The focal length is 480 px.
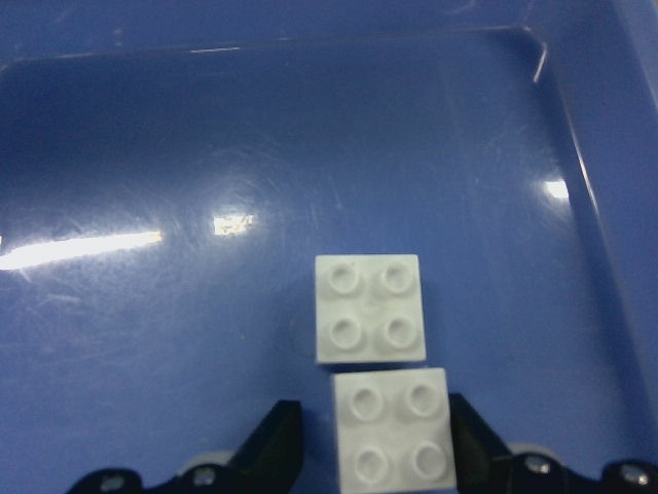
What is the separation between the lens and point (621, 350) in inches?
6.36

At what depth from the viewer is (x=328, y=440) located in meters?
0.150

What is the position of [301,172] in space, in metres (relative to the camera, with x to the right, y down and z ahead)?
(-0.012, -0.026, 0.175)

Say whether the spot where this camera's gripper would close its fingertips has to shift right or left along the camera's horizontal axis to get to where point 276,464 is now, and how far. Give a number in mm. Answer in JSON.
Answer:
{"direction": "left", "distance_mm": 27}

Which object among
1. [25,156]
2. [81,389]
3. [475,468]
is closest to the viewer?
[475,468]

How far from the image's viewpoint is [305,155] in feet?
0.581

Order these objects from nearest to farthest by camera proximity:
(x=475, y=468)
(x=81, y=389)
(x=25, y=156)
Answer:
(x=475, y=468) → (x=81, y=389) → (x=25, y=156)

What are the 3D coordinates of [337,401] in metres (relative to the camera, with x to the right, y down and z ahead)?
(0.001, 0.044, 0.134)

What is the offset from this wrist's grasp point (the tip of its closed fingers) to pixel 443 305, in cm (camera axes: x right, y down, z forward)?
(2.7, -3.9, 0.4)

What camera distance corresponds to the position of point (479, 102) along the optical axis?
18.7 centimetres

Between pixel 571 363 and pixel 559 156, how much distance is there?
77 millimetres

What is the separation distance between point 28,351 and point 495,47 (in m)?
0.205

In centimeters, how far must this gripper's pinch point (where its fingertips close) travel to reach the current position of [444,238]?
6.9

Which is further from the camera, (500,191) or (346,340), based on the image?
(500,191)

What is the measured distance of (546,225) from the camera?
0.569 feet

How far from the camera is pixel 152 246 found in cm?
16.4

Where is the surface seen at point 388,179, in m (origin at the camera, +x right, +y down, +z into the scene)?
(0.020, -0.024, 0.176)

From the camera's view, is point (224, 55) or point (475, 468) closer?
point (475, 468)

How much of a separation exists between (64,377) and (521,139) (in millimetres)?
181

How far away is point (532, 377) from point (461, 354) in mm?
24

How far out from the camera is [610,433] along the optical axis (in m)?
0.154

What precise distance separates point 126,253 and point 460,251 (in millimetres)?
116

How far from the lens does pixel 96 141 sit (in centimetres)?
17.4

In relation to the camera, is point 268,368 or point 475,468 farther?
point 268,368

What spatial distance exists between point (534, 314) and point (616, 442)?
4.7 centimetres

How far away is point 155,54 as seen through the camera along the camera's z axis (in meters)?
0.186

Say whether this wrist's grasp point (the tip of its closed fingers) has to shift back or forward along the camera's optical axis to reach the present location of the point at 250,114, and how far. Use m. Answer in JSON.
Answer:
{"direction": "forward", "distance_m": 0.021}
